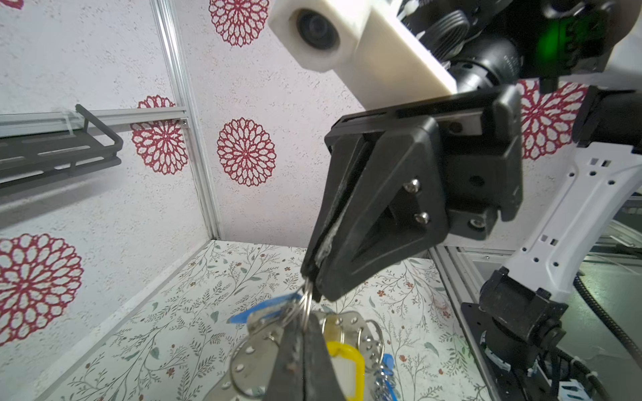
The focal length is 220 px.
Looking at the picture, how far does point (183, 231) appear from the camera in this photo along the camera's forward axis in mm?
735

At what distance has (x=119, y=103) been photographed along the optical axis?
536 millimetres

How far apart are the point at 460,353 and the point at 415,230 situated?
16.54 inches

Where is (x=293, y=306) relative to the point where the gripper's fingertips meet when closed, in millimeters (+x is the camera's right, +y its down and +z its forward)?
(-3, -8, 2)

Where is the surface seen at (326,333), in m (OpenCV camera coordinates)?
(0.032, 0.164, 0.291)

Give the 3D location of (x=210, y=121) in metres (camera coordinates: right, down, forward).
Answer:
(-0.290, -0.230, 0.718)

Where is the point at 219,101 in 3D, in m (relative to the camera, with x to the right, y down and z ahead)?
(-0.250, -0.277, 0.688)

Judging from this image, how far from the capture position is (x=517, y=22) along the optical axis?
0.148m

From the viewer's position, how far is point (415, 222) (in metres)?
0.121

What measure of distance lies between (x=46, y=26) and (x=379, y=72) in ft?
2.080

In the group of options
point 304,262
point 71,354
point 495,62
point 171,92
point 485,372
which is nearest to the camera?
point 304,262

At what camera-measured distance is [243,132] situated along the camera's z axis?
704 mm

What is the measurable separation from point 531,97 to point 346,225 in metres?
0.656

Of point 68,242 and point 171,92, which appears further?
point 171,92

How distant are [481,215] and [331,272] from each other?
0.257ft

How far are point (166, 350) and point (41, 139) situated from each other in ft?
1.380

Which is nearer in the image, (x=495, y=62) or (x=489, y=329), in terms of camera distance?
(x=495, y=62)

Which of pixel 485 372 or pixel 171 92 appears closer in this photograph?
pixel 485 372

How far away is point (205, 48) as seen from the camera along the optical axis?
64.2 centimetres

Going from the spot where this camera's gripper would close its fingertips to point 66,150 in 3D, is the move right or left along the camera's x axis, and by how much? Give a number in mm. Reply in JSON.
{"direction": "left", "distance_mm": 410}

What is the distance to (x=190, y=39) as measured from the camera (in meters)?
0.643

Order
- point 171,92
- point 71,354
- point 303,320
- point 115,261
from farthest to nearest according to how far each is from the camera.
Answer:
1. point 171,92
2. point 115,261
3. point 71,354
4. point 303,320

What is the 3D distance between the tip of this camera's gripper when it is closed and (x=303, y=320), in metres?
0.011

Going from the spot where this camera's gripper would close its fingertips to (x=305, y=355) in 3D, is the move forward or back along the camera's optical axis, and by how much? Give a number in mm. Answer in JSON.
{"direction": "back", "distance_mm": 23}

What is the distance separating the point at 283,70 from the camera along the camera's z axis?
1.996 feet

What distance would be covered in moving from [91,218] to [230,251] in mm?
352

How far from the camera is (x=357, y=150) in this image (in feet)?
0.414
